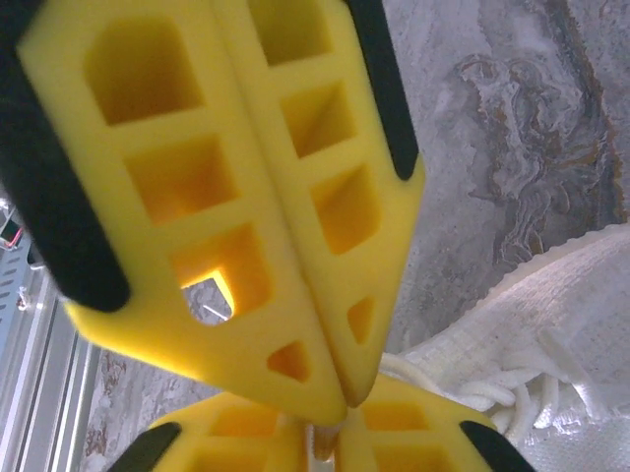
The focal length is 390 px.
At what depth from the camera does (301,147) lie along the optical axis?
0.061 meters

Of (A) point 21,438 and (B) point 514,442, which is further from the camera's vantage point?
(A) point 21,438

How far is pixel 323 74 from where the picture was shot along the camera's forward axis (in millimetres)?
51

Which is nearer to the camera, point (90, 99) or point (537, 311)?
point (90, 99)

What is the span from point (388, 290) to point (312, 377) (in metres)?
0.017

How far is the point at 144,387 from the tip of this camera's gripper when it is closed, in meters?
0.187

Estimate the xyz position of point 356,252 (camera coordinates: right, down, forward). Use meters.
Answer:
(0.006, 0.002, 0.054)

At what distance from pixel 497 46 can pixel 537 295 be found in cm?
17.2

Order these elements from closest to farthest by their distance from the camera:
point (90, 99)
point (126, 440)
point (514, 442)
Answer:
1. point (90, 99)
2. point (514, 442)
3. point (126, 440)

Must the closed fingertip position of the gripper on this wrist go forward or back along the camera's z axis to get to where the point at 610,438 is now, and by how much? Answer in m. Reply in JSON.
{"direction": "forward", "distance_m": 0.028}

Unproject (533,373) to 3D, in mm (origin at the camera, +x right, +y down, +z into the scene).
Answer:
(70, 44, 124)

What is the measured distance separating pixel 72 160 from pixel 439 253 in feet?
0.607

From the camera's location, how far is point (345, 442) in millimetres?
62

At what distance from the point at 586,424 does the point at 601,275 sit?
0.051m

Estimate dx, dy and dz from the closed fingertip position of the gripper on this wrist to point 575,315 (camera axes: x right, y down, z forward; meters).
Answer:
(0.088, -0.008, 0.038)

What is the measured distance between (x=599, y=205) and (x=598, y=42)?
101 millimetres

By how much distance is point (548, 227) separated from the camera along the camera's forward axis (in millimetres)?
184

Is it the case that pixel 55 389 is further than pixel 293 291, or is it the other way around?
pixel 55 389

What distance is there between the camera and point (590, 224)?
17.7cm

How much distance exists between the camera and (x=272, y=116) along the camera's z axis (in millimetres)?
47

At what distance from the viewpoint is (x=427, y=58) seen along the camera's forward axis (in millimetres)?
253

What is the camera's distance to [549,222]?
184mm

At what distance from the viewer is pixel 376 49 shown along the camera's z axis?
0.055 m

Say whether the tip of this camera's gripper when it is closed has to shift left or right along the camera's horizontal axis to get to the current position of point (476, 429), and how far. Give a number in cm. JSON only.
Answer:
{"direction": "right", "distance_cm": 2.5}

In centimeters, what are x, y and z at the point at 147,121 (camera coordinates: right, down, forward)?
(-1.8, -1.2, 4.0)

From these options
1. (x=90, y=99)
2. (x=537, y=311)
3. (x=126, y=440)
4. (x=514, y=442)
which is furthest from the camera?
(x=126, y=440)

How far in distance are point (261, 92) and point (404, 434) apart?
0.179 ft
